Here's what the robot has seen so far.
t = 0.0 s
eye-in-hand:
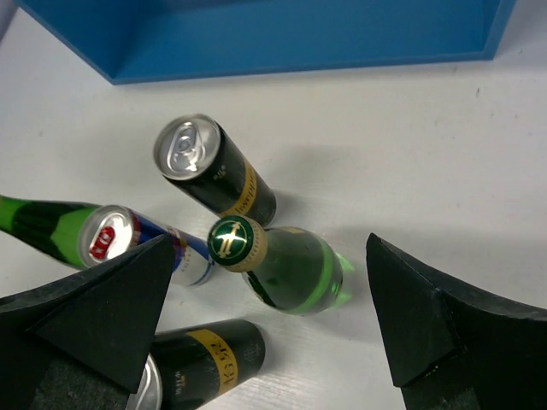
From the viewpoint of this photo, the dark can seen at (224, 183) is 25cm away.
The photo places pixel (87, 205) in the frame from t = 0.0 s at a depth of 29cm.
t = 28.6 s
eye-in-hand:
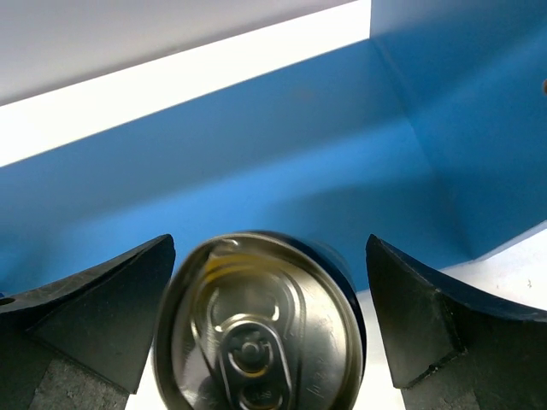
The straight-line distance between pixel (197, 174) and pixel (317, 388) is 20cm.
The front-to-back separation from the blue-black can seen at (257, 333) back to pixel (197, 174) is 16cm.
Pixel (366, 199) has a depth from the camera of 23cm.
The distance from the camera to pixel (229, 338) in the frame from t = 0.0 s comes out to 27cm.
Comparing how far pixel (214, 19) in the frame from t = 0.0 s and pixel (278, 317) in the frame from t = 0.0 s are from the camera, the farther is pixel (214, 19) in the frame from t = 0.0 s.
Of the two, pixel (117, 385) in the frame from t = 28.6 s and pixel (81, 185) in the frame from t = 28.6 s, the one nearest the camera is pixel (117, 385) in the frame from t = 28.6 s.
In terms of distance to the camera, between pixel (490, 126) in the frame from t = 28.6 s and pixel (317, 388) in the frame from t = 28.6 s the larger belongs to pixel (490, 126) in the frame from t = 28.6 s.
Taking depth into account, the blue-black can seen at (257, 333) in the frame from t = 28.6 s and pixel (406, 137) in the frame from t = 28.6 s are 19cm apart.
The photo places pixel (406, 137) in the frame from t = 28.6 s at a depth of 24cm.
